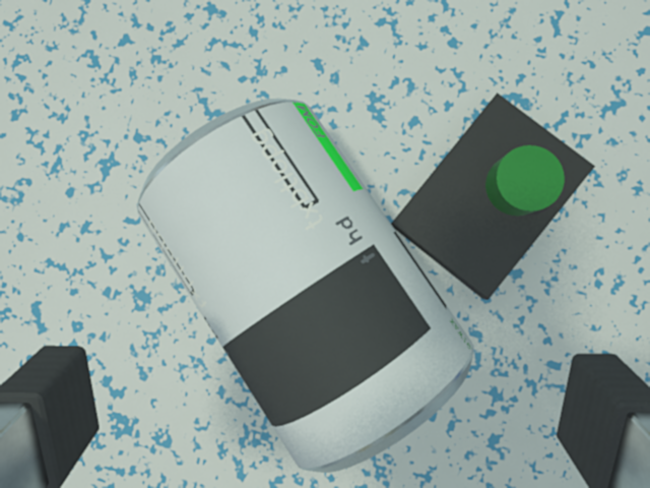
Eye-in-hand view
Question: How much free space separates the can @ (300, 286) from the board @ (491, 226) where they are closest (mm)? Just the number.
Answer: 14

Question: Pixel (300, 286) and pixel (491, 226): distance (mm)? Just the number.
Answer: 101

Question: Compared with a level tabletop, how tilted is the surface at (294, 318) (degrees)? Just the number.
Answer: 7

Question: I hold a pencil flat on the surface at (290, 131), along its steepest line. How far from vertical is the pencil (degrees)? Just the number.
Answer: 48

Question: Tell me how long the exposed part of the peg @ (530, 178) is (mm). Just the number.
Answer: 15

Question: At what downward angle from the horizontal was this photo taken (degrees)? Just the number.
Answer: 85

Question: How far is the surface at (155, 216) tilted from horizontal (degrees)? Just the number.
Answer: 46

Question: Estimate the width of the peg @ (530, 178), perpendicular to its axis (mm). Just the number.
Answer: 26

